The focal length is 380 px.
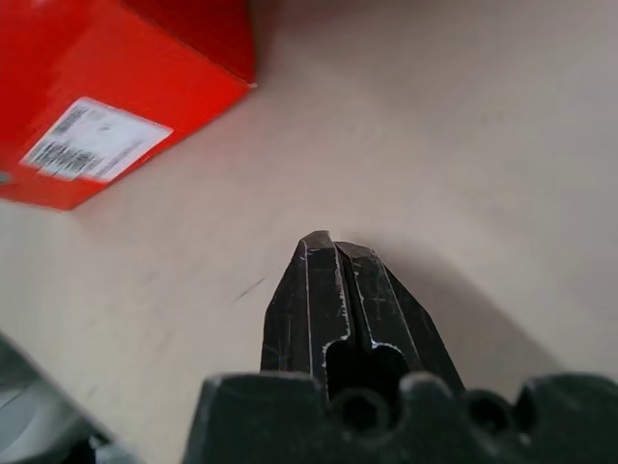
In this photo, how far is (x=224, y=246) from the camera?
5.25 inches

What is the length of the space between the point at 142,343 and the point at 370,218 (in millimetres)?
99

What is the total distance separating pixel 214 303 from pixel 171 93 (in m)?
0.07

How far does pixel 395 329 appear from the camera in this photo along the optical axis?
2.49 inches

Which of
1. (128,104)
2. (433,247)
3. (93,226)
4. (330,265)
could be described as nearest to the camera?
(330,265)

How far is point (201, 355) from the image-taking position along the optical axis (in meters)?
0.13

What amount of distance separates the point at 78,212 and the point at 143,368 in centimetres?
9.6

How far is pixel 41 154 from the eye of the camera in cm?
14.5

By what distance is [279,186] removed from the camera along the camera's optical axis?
0.13m

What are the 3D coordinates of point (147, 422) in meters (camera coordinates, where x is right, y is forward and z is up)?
(-0.054, 0.129, -0.066)

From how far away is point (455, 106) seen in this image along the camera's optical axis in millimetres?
105

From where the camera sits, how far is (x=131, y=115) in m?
0.14

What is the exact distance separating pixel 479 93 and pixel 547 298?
0.06m

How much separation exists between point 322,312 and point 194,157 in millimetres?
105

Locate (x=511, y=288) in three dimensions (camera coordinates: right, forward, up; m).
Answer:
(0.049, 0.089, -0.014)

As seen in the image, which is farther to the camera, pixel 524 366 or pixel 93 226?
pixel 93 226

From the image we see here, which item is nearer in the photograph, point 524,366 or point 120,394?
point 524,366

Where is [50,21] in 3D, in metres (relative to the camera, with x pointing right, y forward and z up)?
(-0.065, 0.096, 0.053)

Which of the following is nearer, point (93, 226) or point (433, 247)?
point (433, 247)

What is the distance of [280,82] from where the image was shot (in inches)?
5.33

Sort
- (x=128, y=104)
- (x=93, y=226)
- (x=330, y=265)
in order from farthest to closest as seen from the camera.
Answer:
(x=93, y=226), (x=128, y=104), (x=330, y=265)

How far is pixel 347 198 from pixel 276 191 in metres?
0.03

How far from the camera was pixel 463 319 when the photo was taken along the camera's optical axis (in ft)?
0.30
